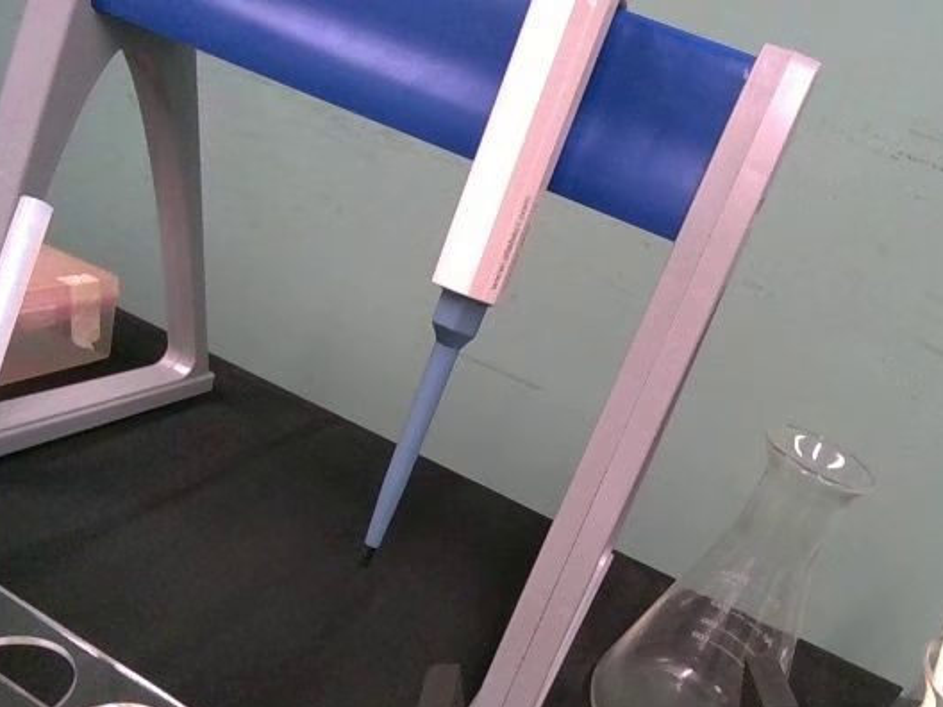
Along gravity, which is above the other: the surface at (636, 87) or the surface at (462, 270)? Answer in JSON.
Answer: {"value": "surface at (636, 87)"}
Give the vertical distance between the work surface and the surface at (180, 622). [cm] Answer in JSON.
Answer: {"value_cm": 0.0}
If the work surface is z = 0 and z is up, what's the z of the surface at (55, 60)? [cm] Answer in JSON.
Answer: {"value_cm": 18.2}
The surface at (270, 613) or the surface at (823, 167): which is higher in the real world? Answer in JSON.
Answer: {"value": "surface at (823, 167)"}
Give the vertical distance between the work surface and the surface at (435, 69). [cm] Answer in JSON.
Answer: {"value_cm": 22.8}
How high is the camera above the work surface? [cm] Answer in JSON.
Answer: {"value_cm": 23.3}
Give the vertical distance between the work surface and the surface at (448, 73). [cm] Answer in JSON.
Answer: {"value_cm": 22.8}
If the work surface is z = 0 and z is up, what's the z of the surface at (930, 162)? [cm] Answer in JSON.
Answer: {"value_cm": 28.4}
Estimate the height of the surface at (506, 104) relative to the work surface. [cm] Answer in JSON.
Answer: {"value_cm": 22.6}
